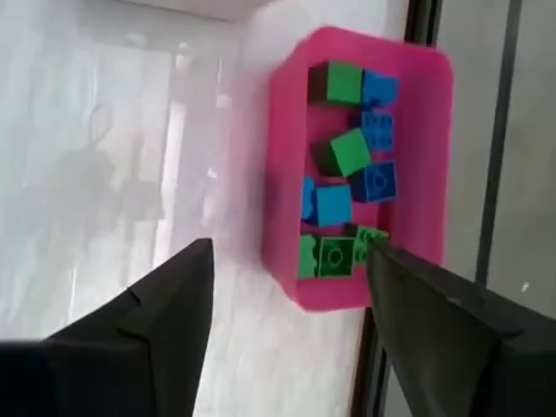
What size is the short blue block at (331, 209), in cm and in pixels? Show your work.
Physical size ≈ 3.0 cm
Edges: (331, 186), (331, 225)
Size in the image = 225 - 186 = 39 px
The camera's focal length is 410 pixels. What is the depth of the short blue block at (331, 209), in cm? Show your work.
Distance from the camera = focal length × physical size / size in the image = 410 × 3.0 / 39 = 31.5 cm
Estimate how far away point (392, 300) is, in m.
0.09
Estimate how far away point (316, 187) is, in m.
0.30
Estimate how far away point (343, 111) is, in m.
0.34
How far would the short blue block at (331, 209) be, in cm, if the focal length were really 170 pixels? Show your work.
Distance from the camera = focal length × physical size / size in the image = 170 × 3.0 / 39 = 13.1 cm
